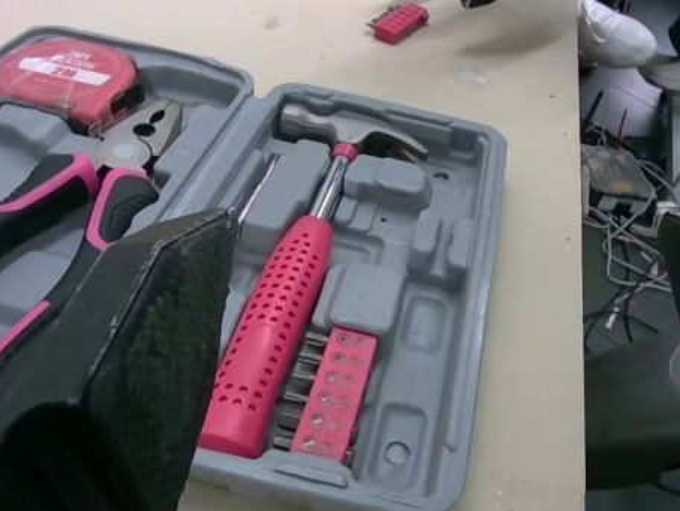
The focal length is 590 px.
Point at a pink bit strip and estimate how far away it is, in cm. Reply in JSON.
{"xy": [331, 388], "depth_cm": 18.8}
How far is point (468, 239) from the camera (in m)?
0.25
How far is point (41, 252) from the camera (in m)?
0.22
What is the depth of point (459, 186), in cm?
28.4
